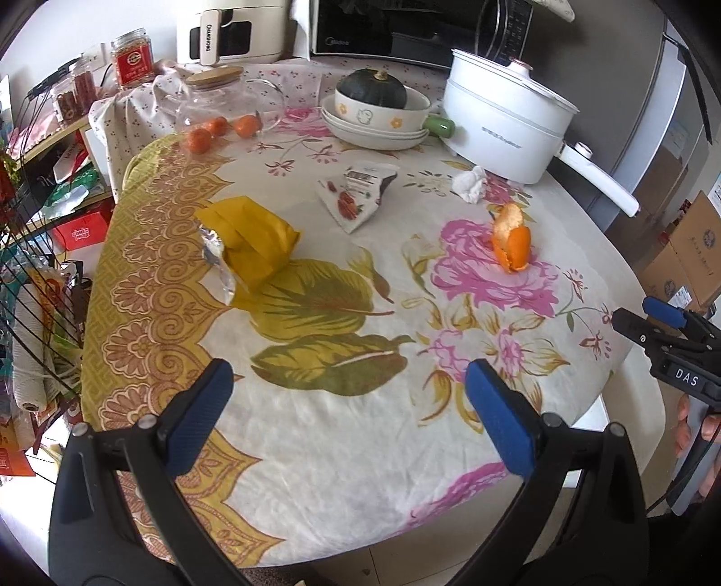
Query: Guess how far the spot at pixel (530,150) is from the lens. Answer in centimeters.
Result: 31.1
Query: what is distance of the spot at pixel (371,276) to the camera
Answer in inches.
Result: 9.5
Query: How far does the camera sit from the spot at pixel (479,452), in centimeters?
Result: 15.7
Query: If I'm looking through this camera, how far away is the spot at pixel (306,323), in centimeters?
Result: 20.9
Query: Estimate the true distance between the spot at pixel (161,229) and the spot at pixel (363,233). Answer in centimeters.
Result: 22.2
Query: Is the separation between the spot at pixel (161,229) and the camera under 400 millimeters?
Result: yes
